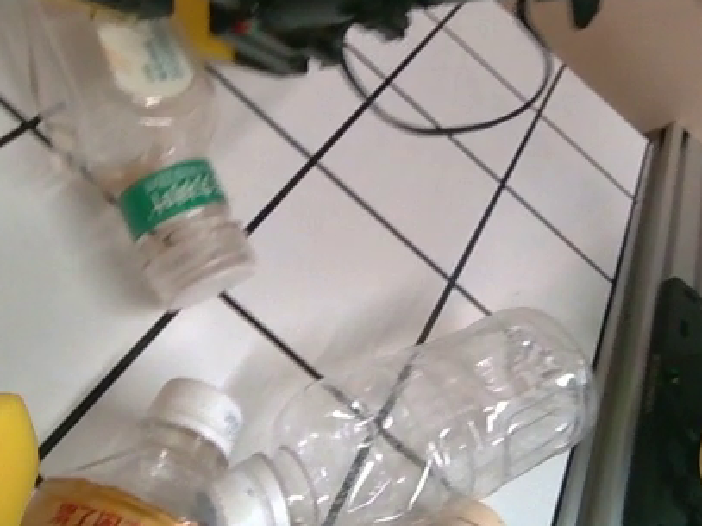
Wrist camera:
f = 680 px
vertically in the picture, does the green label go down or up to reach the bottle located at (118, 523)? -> down
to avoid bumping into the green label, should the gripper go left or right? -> right
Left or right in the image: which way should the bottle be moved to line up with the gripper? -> right
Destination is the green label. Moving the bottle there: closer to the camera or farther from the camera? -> farther
